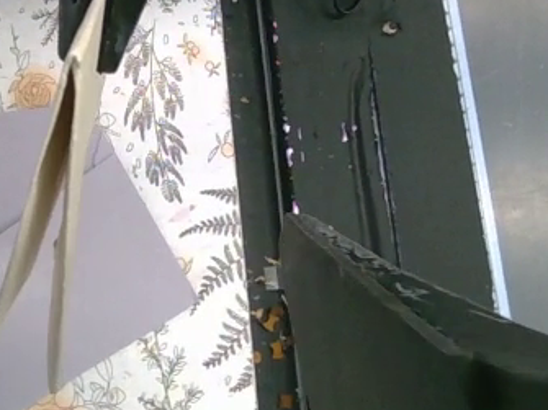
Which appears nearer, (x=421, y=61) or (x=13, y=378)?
(x=13, y=378)

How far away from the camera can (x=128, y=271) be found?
0.39m

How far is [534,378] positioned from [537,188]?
1.431ft

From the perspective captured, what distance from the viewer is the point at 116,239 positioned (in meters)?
0.39

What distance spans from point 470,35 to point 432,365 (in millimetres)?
433

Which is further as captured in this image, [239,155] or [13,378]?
[239,155]

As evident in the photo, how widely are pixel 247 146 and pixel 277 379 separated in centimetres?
13.6

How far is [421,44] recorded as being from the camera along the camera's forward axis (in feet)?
1.54

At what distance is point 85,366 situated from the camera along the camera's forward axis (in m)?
0.37

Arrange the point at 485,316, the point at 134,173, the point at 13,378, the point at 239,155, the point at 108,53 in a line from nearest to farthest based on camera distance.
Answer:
the point at 485,316 → the point at 108,53 → the point at 13,378 → the point at 134,173 → the point at 239,155

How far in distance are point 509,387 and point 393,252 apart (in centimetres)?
37.4

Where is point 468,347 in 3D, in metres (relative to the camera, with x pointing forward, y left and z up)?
(0.087, -0.021, -0.016)

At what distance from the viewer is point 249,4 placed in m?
0.44

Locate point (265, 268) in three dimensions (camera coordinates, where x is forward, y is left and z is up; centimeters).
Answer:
(43.0, 0.7, -3.7)

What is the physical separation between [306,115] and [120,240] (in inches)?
5.39

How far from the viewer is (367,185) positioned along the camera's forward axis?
1.455ft

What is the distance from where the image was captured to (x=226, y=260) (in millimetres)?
407

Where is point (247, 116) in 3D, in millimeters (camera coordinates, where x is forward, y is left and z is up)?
(432, 17, 54)

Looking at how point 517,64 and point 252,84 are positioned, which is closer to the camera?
point 252,84

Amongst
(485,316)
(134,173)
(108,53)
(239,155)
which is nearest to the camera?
(485,316)

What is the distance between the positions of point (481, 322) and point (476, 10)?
430mm

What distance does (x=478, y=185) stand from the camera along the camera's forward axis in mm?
469

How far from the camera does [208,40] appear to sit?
0.42 m
